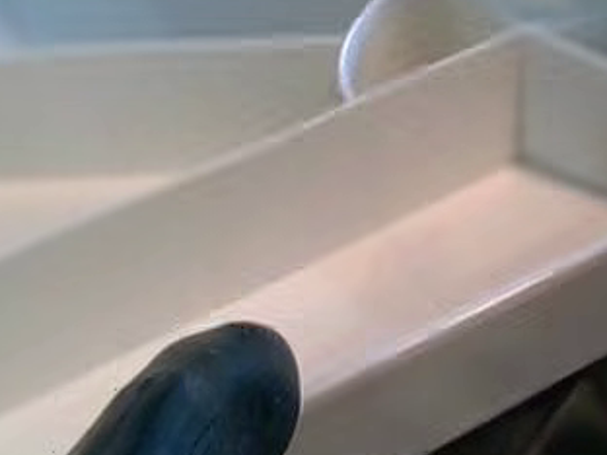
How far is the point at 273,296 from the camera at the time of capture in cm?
14.3

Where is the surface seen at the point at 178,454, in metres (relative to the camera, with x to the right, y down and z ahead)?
(-0.011, 0.020, 0.070)

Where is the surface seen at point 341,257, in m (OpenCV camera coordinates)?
(0.007, 0.006, 0.145)

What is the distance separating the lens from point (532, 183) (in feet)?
0.477

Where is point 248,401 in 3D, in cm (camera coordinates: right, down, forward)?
(-0.6, 1.8, 8.3)

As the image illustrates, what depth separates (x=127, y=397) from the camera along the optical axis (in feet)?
0.257

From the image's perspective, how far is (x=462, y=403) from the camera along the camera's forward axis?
0.107 meters

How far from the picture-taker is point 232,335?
0.299 ft

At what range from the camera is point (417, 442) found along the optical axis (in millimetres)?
109

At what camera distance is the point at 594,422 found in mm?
115

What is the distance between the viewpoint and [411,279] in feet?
0.449

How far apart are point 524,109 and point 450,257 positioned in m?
0.031

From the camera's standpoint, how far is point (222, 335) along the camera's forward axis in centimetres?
9.1
